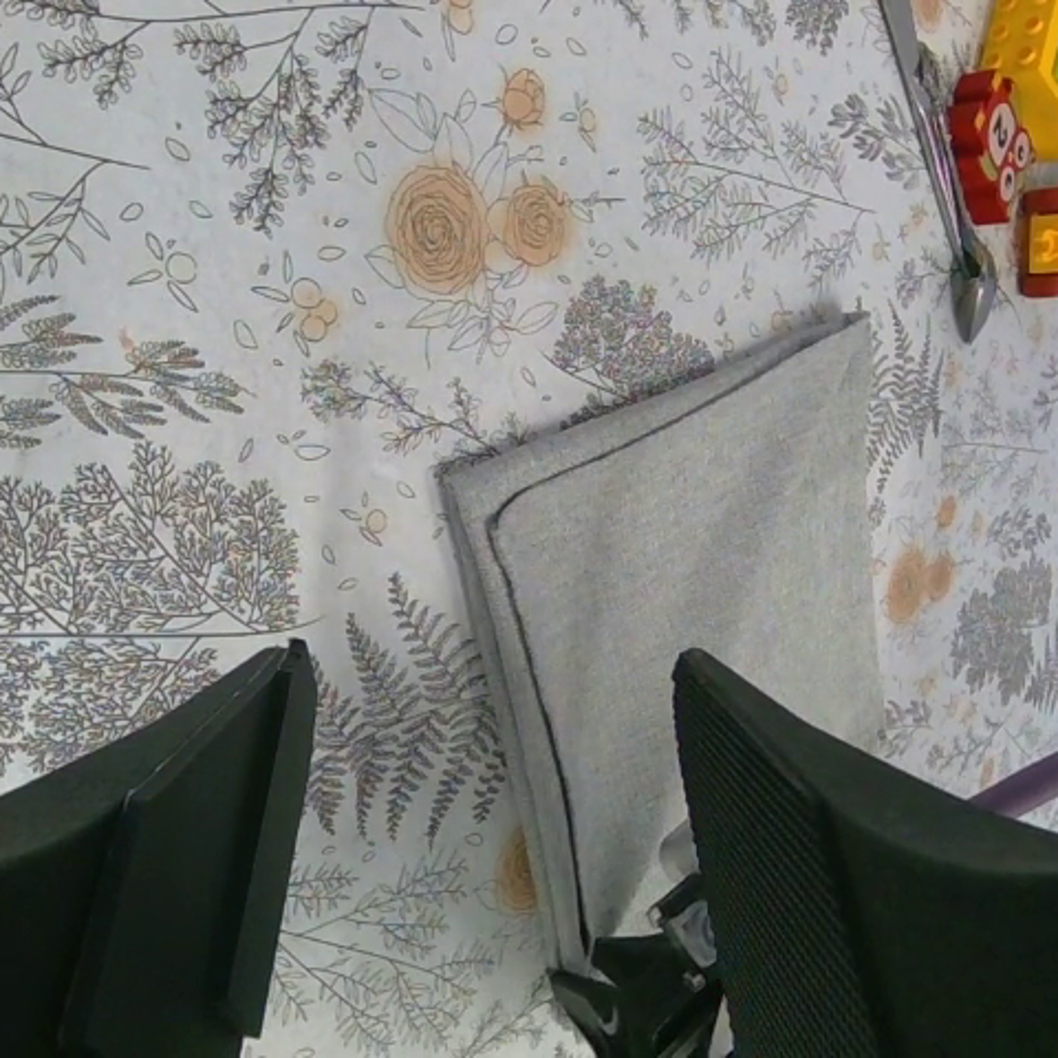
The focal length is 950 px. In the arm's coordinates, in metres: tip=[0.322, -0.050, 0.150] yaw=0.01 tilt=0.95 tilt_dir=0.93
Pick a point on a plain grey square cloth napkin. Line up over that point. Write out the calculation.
Plain grey square cloth napkin: at (662, 530)
Spot straight below the gripper: (155, 542)
Offset right in the picture ≈ 0.197 m
Offset up in the picture ≈ -0.015 m
Picture right, in the arm's axes = (cos(yaw), sin(yaw)) = (cos(0.01), sin(0.01)) = (1.000, 0.010)
Picture up, in the arm's axes = (-sin(yaw), cos(yaw)) = (-0.010, 1.000)
Move = offset right × picture right + offset up × picture up = 0.197 × (1.000, 0.010) + (-0.015) × (-0.010, 1.000) = (0.197, -0.013) m
Target = tip + move = (0.322, -0.050) + (0.197, -0.013) = (0.519, -0.063) m
Distance to move = √(0.197² + (-0.013)²) = 0.197 m
Already lined up (within 0.02 m)? 0.197 ≥ 0.02, so no
